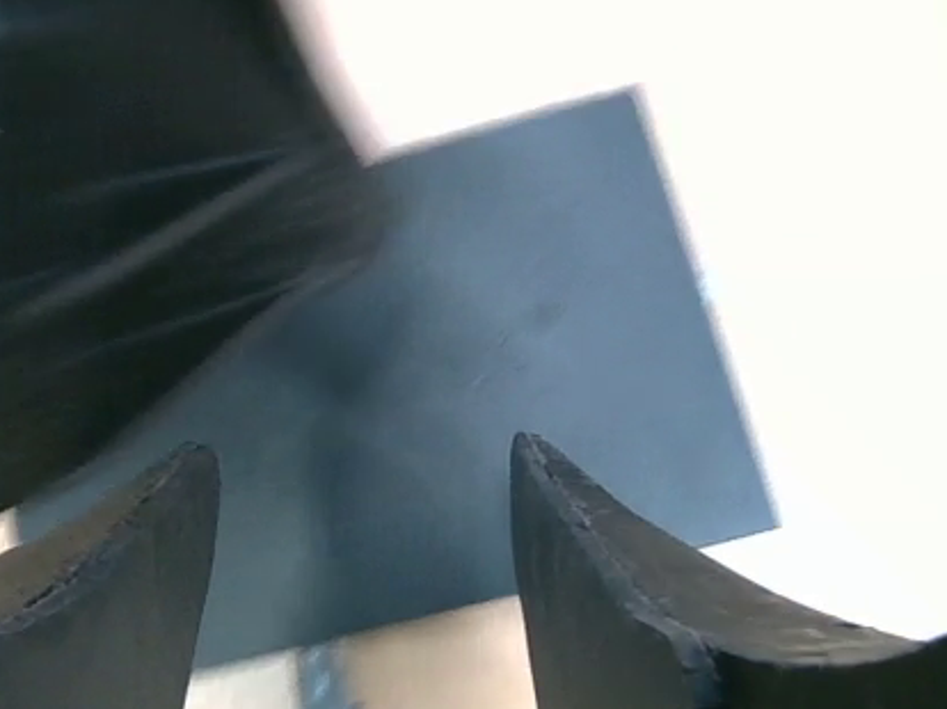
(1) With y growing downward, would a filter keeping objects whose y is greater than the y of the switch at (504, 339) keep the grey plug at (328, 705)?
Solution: Yes
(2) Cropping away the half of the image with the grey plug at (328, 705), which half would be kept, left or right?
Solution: Right
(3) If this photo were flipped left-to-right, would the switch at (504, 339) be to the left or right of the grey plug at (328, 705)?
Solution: Left
